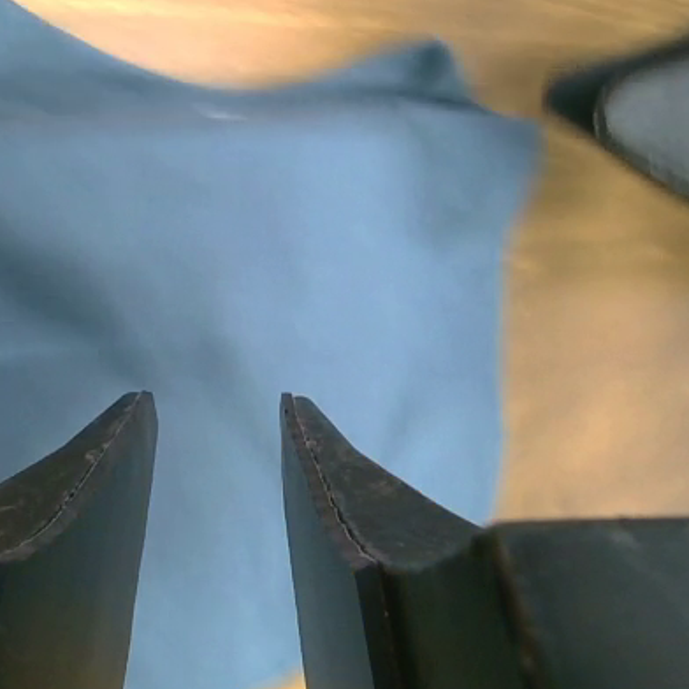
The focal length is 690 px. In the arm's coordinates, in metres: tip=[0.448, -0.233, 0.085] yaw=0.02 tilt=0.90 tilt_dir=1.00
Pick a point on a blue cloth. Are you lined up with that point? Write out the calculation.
Blue cloth: at (41, 229)
Spot straight below the gripper: (97, 355)
Offset right in the picture ≈ -0.014 m
Offset up in the picture ≈ 0.037 m
Picture right, in the arm's axes = (cos(yaw), sin(yaw)) = (cos(0.02), sin(0.02)) = (1.000, 0.020)
Picture up, in the arm's axes = (-sin(yaw), cos(yaw)) = (-0.020, 1.000)
Move = offset right × picture right + offset up × picture up = -0.014 × (1.000, 0.020) + 0.037 × (-0.020, 1.000) = (-0.015, 0.037) m
Goal = tip + move = (0.448, -0.233) + (-0.015, 0.037) = (0.433, -0.196) m
Distance to move = √((-0.015)² + 0.037²) = 0.040 m
Lined up (within 0.02 m)? 0.040 ≥ 0.02, so no
